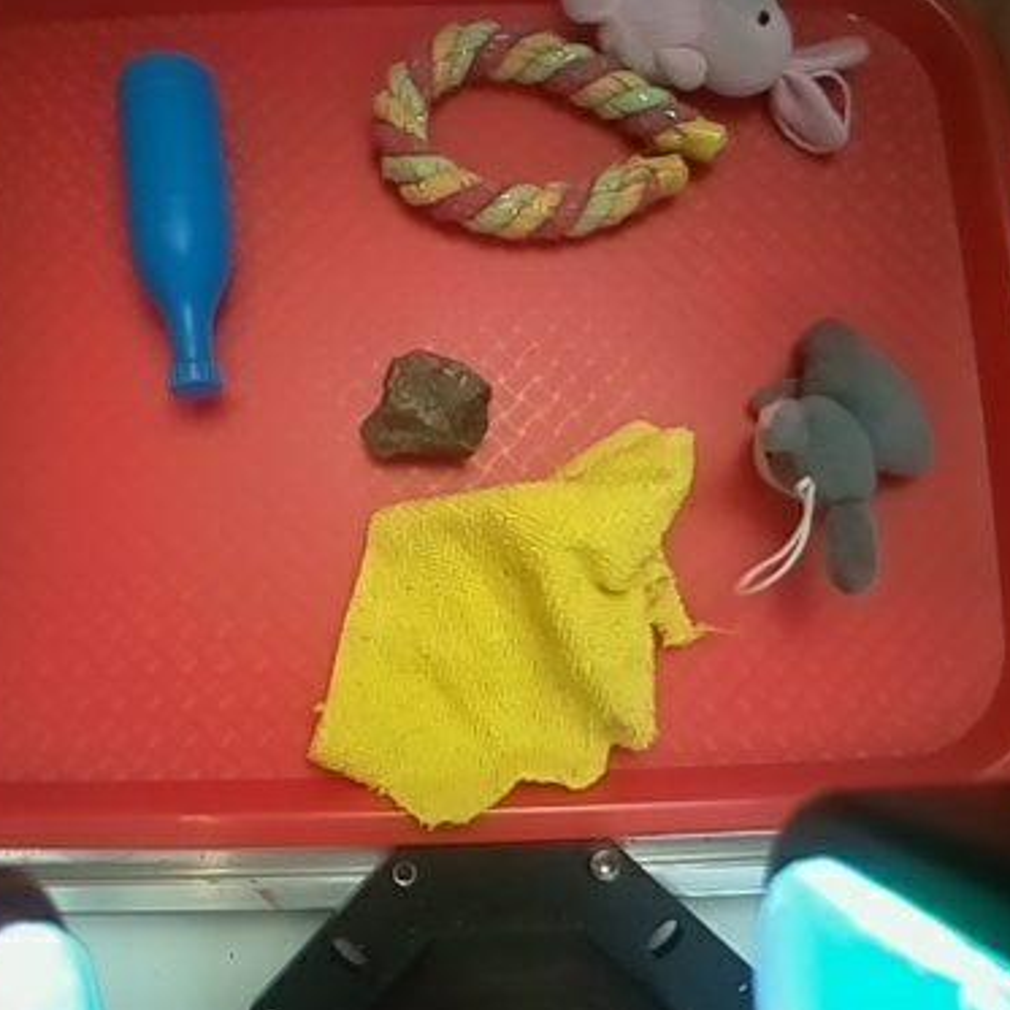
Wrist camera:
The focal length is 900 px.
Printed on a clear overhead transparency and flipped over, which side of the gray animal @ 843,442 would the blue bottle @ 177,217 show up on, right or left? right
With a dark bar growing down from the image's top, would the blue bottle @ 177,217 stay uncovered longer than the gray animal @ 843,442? no
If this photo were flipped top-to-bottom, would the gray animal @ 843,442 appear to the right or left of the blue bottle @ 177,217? right
